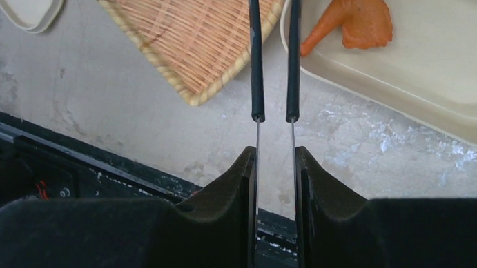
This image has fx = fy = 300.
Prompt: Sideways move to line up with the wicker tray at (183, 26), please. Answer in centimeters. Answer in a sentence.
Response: Seen from the wrist camera, the wicker tray at (183, 26) is offset from the fingertips by 8.8 centimeters to the left.

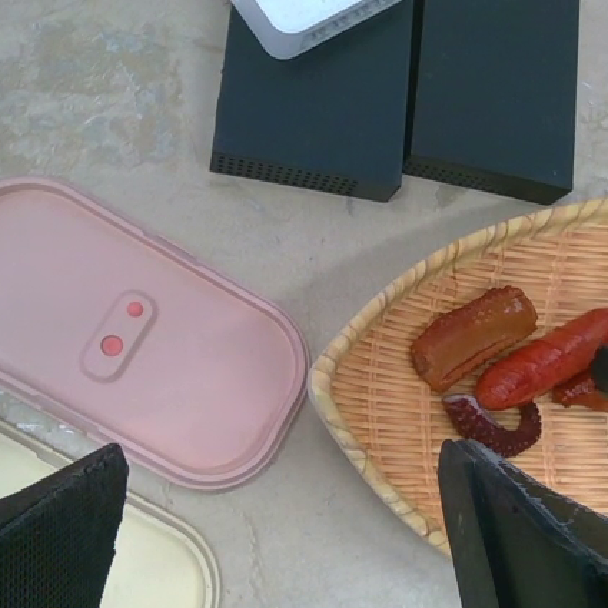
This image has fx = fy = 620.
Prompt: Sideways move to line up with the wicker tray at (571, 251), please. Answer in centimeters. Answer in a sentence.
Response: Seen from the wrist camera, the wicker tray at (571, 251) is offset from the fingertips by 14.6 centimeters to the right.

